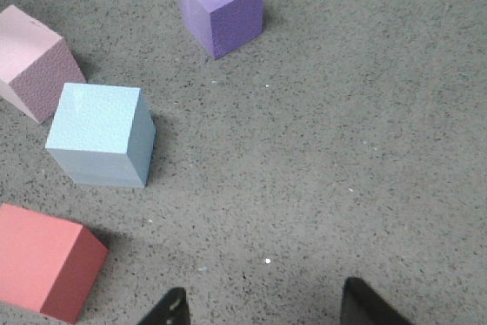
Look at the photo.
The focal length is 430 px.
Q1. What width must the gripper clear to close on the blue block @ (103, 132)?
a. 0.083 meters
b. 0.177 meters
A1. a

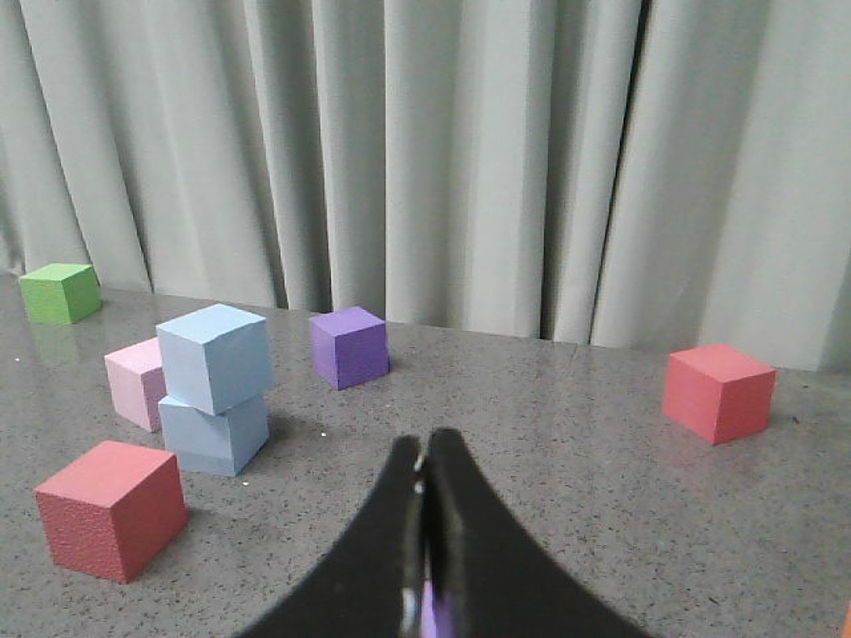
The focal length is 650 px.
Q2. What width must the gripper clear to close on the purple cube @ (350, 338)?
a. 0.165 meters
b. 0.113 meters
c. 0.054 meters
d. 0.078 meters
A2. d

